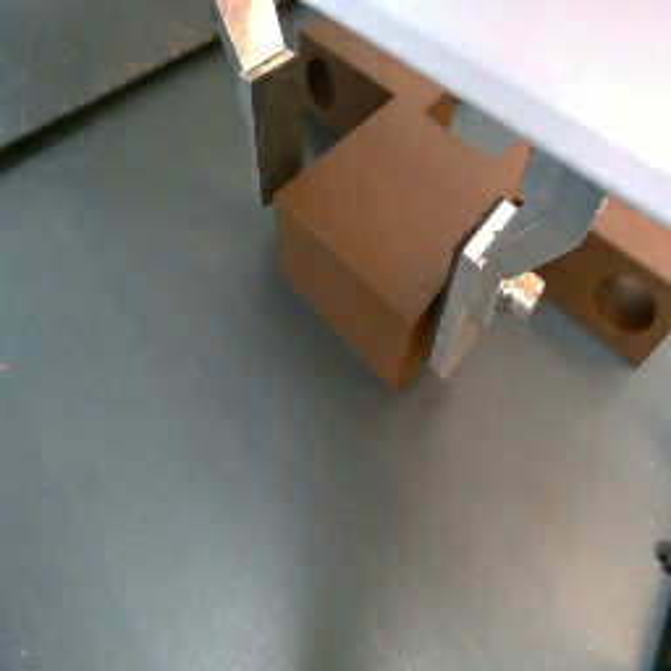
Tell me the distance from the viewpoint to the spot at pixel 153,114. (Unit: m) Depth: 0.212 metres.
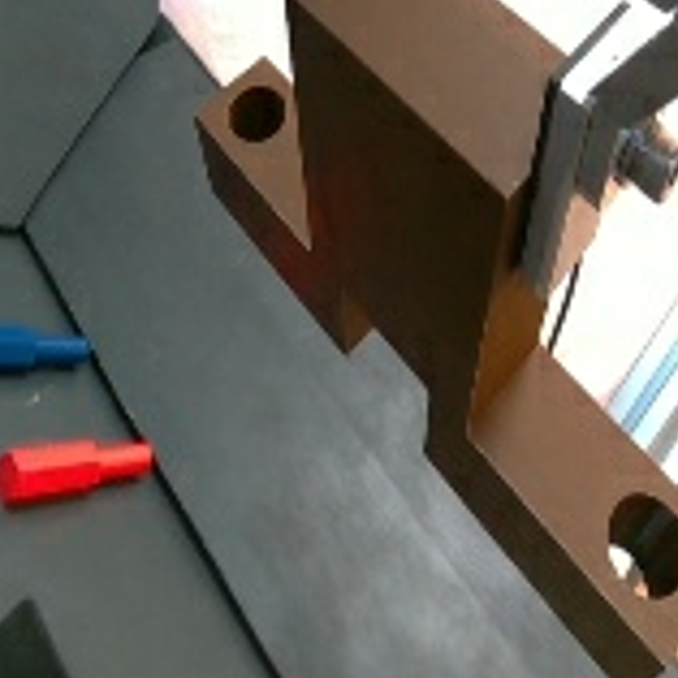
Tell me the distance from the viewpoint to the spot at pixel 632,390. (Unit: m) Depth: 0.544 metres.
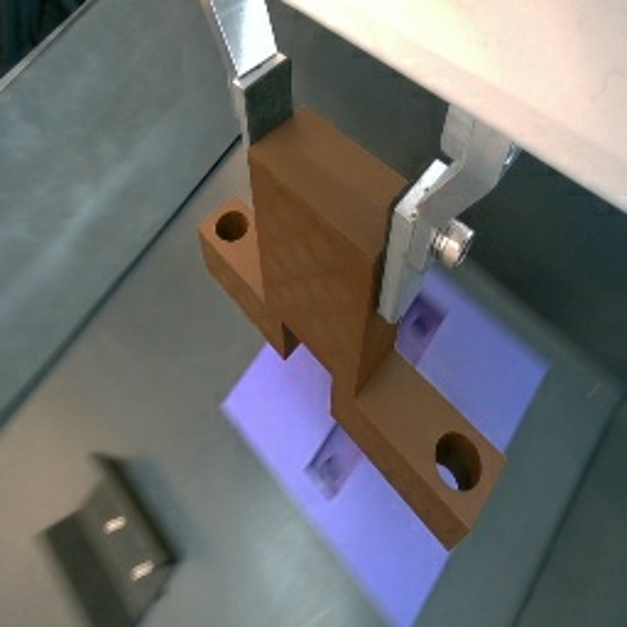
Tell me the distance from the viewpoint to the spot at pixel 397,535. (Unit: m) Depth: 0.339 metres.
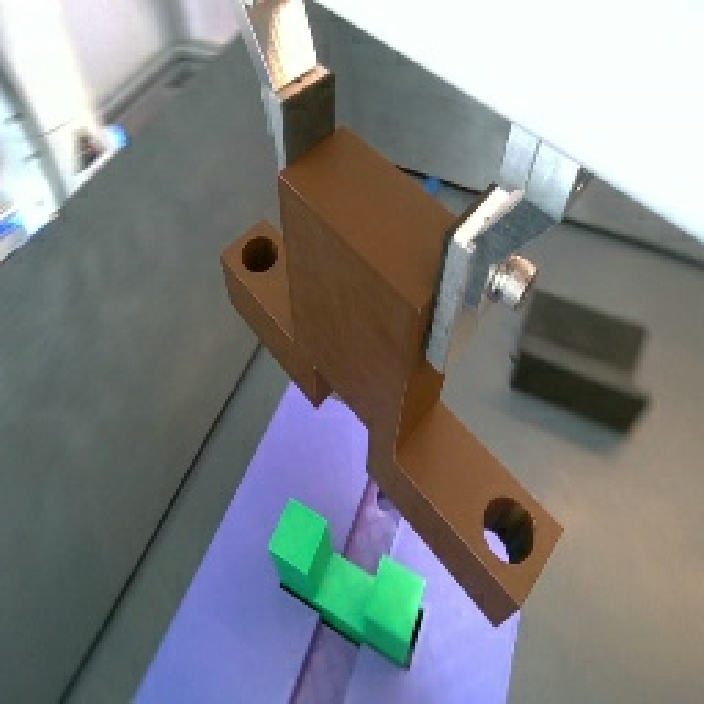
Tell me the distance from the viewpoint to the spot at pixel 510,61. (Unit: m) Depth: 0.068 metres.
